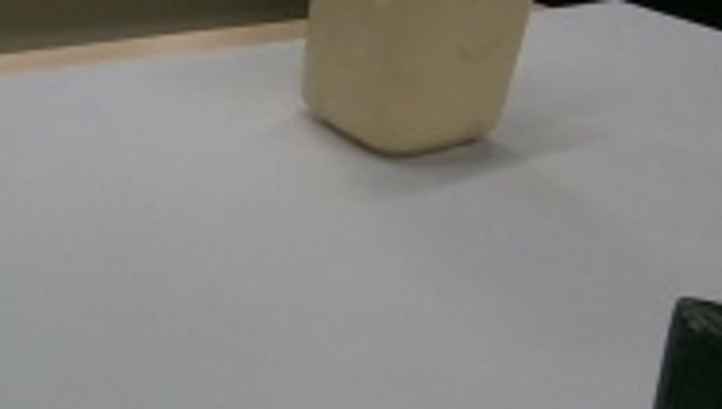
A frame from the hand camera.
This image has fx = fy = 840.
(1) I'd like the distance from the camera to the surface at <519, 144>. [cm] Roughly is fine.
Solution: The surface at <519, 144> sits about 46 cm away.
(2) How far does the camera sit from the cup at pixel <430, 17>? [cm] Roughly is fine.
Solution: 38 cm or so.
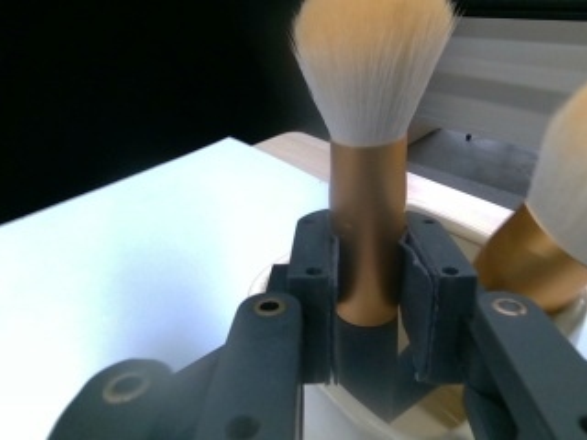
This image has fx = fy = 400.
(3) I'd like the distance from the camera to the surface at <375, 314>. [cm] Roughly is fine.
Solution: The surface at <375, 314> sits about 9 cm away.
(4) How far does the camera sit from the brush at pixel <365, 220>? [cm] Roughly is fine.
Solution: 9 cm or so.
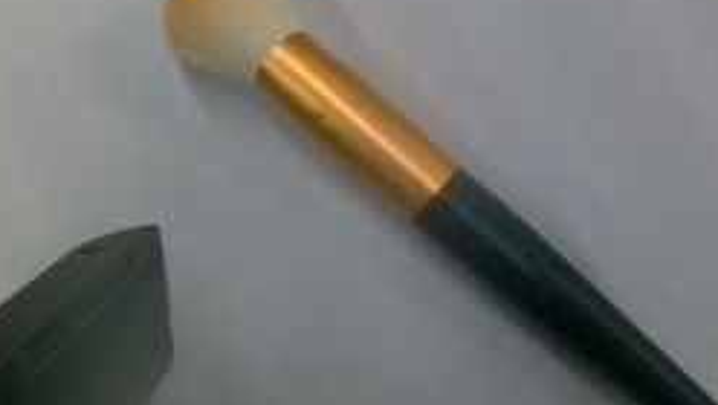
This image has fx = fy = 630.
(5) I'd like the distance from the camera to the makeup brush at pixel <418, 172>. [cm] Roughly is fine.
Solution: The makeup brush at pixel <418, 172> sits about 13 cm away.
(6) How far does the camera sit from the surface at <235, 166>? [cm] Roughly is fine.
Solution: 15 cm or so.
